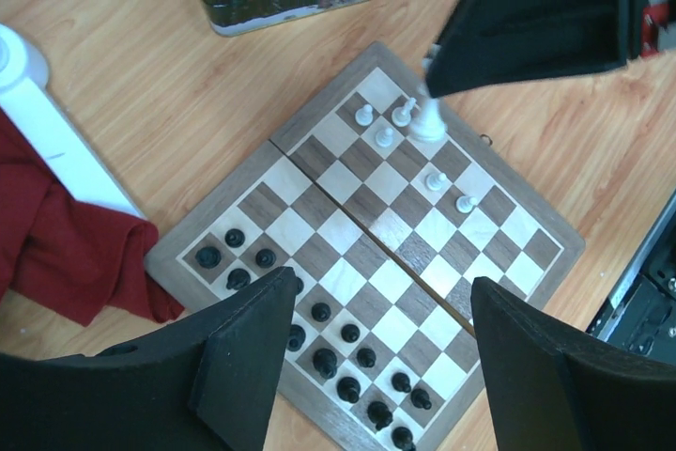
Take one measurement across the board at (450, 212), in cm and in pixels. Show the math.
Physical size ~ 28.5 cm
Edge pixels: (324, 89), (544, 303)
Size in pixels = sqrt((544 - 324)**2 + (303 - 89)**2) = 307 px
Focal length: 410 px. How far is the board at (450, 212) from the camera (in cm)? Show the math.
Distance from the camera = focal length * physical size / size in pixels = 410 * 28.5 / 307 = 38.1 cm
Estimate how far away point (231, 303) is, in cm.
10.6
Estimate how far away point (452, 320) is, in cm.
36.2
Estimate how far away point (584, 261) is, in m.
0.428
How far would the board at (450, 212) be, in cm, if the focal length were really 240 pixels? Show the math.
Distance from the camera = focal length * physical size / size in pixels = 240 * 28.5 / 307 = 22.3 cm
